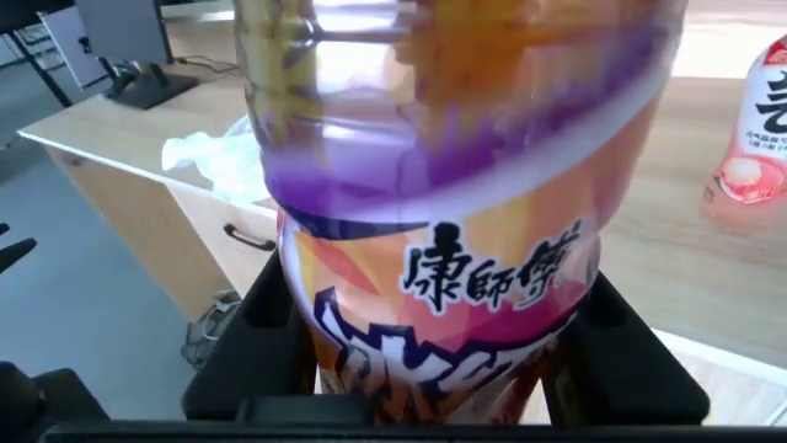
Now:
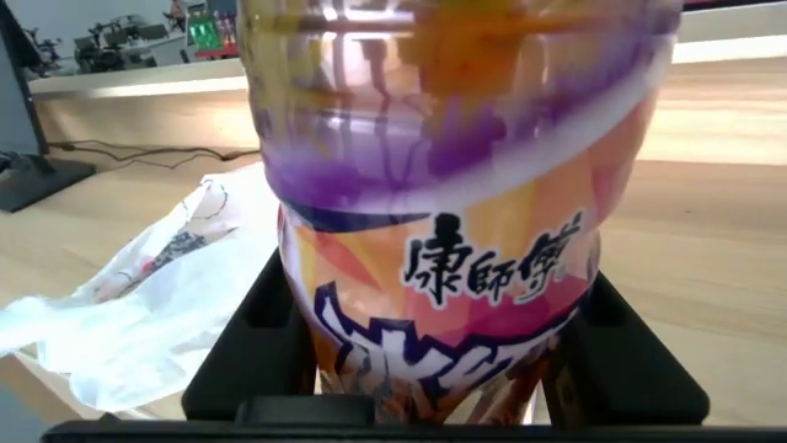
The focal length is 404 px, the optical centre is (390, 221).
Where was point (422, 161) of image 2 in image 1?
moved
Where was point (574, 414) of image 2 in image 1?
on the gripper
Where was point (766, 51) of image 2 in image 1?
out of view
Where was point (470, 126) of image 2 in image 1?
moved
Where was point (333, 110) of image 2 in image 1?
moved
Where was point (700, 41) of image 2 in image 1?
out of view
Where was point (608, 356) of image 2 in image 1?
on the gripper
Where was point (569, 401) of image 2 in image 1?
on the gripper
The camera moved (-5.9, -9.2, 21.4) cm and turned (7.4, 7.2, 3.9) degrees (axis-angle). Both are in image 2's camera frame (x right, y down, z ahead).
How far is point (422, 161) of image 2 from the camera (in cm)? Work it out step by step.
Match in image 1: it moved, so can't triangulate
Estimated depth ≈ 5.4 cm
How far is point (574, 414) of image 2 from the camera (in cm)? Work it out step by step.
Match in image 1: it moves with the camera, so can't triangulate
Estimated depth ≈ 7.7 cm
